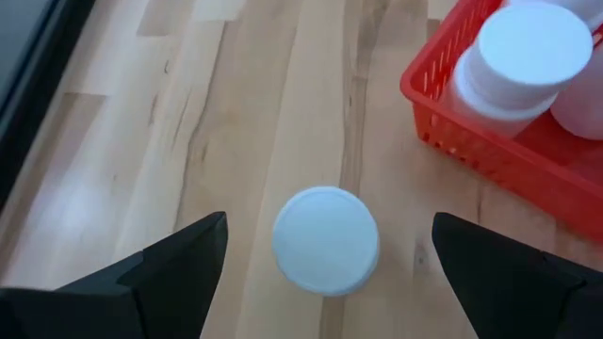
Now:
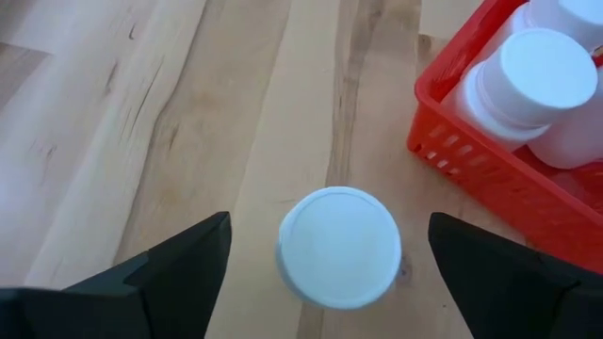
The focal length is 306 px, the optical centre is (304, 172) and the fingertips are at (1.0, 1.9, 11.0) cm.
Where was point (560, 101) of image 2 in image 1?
[549, 76]
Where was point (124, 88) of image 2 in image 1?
[164, 117]
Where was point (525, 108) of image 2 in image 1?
[511, 90]
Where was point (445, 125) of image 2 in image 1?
[437, 116]
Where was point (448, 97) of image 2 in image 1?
[445, 84]
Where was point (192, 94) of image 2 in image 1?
[217, 115]
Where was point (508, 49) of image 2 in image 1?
[487, 30]
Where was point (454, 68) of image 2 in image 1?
[447, 55]
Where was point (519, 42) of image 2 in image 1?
[500, 23]
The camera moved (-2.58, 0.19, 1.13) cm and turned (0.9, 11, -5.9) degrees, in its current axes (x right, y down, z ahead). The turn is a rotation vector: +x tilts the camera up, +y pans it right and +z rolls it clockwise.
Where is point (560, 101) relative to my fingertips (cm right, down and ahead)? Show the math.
In image 1: (549, 76)
Lens distortion: small
Without the rotation = (549, 76) rotated by (-0.9, -11, 5.9) degrees = (471, 112)
Parallax in x = 471 - 560 = -89 px
Pixels from centre = 471 - 304 = 167 px
Depth = (focal length * move right - pixels from centre * move ahead) / parallax = (306 * (-2.58) - 167 * 1.13) / (-89) = (-789.48 - 188.71) / (-89) = -978.19 / (-89) = 11.0 cm
Right of the camera = (x - centre x) * depth / focal length = (560 - 304) * 11.0 / 306 = 9.2 cm
Down from the camera = (y - centre y) * depth / focal length = (101 - 172) * 11.0 / 306 = -2.6 cm
From the fingertips = (right, down, depth) - fingertips = (9.2, -2.6, 11.0) - (1.0, 1.9, 11.0) = (8.2, -4.5, 0.0) cm
Would the fingertips close on that exact spot? no
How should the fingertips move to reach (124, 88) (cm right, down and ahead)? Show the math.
In image 1: (164, 117)
Lens distortion: small
Without the rotation = (164, 117) rotated by (-0.9, -11, 5.9) degrees = (93, 97)
Parallax in x = 93 - 124 = -31 px
Pixels from centre = 93 - 304 = -211 px
Depth = (focal length * move right - pixels from centre * move ahead) / parallax = (306 * (-2.58) - (-211) * 1.13) / (-31) = (-789.48 - (-238.43)) / (-31) = -551.05 / (-31) = 17.8 cm
Right of the camera = (x - centre x) * depth / focal length = (124 - 304) * 17.8 / 306 = -10.5 cm
Down from the camera = (y - centre y) * depth / focal length = (88 - 172) * 17.8 / 306 = -4.9 cm
From the fingertips = (right, down, depth) - fingertips = (-10.5, -4.9, 17.8) - (1.0, 1.9, 11.0) = (-11.5, -6.8, 6.8) cm
Would the fingertips close on that exact spot? no
